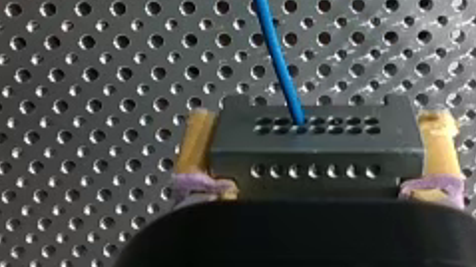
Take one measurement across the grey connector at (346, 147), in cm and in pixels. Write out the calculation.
Actual span: about 4.1 cm
Edge pixels: (208, 147), (423, 147)
Span in pixels = 423 - 208 = 215 px
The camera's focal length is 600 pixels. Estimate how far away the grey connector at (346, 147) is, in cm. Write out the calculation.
Depth = focal length * actual span / span in pixels = 600 * 4.1 / 215 = 11.4 cm
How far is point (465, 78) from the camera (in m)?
0.367
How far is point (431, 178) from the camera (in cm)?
11.4
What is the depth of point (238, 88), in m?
0.366
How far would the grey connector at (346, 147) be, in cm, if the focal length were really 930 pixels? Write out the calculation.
Depth = focal length * actual span / span in pixels = 930 * 4.1 / 215 = 17.7 cm
